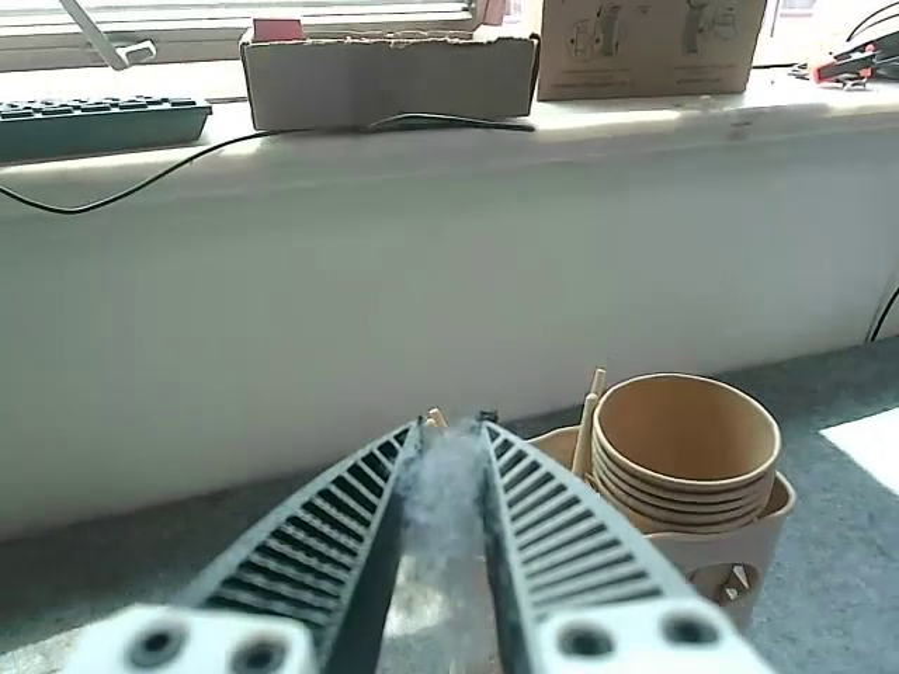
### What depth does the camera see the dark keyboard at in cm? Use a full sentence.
The camera's distance to the dark keyboard comes out to 36.9 cm.

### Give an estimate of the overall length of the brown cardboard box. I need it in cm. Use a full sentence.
The true length of the brown cardboard box, not its pixel size, is 18.1 cm.

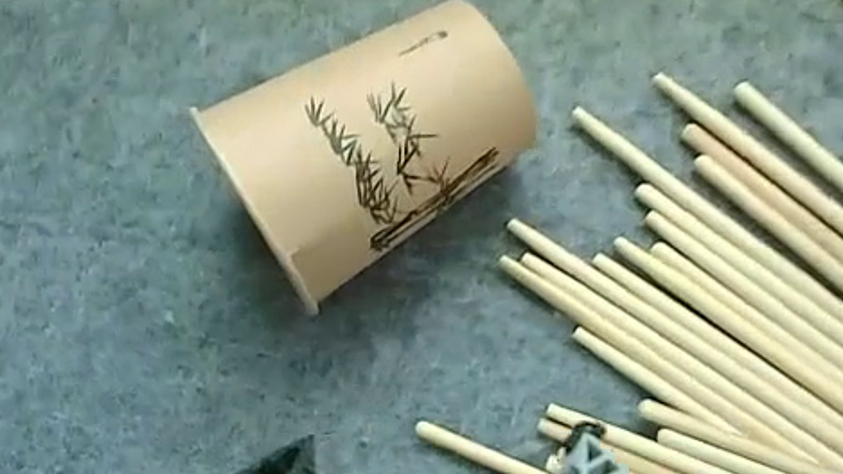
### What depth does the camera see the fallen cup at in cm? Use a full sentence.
The camera's distance to the fallen cup comes out to 22.6 cm.

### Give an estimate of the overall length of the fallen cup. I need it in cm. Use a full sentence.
The true length of the fallen cup, not its pixel size, is 9.1 cm.

